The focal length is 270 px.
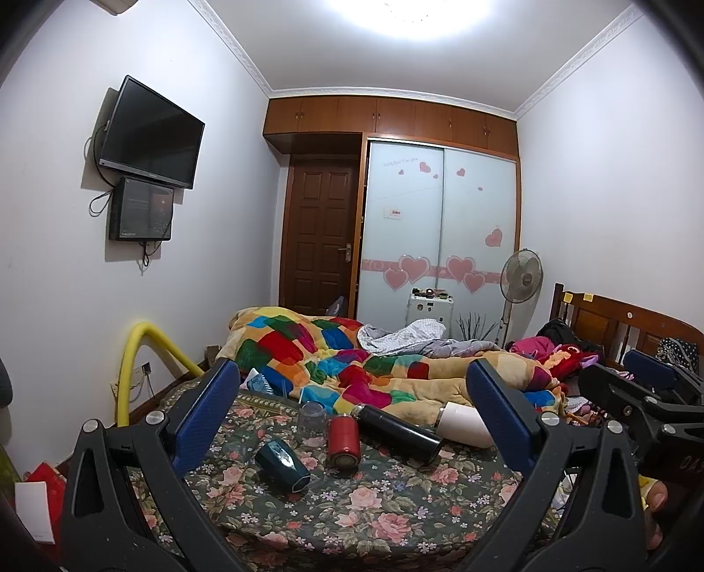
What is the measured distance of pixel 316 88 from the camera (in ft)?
7.234

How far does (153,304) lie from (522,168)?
320.0 centimetres

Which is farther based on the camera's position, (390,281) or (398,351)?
(390,281)

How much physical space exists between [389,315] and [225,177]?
1862mm

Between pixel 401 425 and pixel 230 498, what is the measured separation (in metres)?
0.364

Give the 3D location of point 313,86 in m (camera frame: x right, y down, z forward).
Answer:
(-0.396, -1.977, 2.177)

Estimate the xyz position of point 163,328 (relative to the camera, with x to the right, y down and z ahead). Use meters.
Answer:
(-1.127, 0.265, 1.313)

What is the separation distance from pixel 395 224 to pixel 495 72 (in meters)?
1.703

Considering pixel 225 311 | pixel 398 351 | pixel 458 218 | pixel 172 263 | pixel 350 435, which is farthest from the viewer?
pixel 458 218

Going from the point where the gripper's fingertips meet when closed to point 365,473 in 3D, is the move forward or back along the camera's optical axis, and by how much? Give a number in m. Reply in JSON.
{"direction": "forward", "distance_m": 0.291}

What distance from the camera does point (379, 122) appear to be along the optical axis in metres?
2.240

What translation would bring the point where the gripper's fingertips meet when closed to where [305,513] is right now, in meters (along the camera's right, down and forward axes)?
(-0.076, 0.339, 0.185)

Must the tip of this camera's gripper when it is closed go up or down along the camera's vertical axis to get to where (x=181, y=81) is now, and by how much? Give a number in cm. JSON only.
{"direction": "up", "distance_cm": 124.9}

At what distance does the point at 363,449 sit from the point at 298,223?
2.871 m

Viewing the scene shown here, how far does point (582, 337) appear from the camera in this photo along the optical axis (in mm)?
1174

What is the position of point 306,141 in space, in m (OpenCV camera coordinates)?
(-0.483, -1.503, 2.567)

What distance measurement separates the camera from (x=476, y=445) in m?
0.458

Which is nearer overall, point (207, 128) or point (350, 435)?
point (350, 435)

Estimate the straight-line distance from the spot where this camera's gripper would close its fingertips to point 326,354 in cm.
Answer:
107.5

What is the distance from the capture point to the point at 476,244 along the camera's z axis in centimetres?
231.5

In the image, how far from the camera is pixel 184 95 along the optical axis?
110.4 centimetres

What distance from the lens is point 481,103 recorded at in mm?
2063

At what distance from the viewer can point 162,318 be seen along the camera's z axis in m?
1.302

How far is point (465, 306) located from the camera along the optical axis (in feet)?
7.780

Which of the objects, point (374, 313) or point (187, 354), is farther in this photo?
point (374, 313)

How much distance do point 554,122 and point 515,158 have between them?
71.4 centimetres

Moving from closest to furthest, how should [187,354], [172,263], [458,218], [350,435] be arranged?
[350,435], [172,263], [187,354], [458,218]
